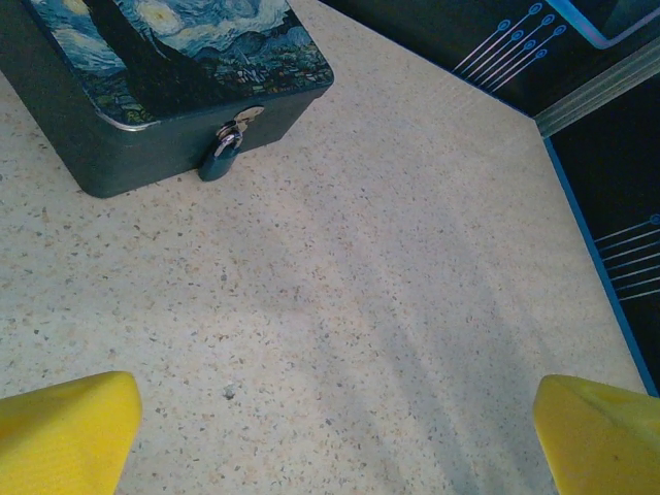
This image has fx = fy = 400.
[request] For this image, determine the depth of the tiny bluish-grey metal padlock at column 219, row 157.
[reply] ~10.4 in.
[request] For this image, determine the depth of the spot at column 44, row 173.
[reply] ~8.8 in.
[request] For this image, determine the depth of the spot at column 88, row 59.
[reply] ~7.2 in.
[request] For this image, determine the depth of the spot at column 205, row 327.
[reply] ~9.6 in.
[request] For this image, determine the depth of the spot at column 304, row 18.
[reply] ~17.1 in.
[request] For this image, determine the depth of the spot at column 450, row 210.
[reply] ~18.1 in.
